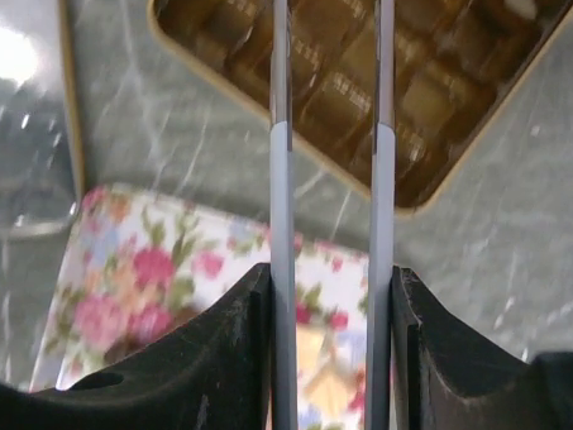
* **depth at the point at 119,80:** 13.7 in
* **depth of the point at 415,119:** 13.0 in
* **the point at 514,125 ↔ the point at 415,119 distance:** 2.8 in
* **depth to the point at 412,345:** 3.7 in
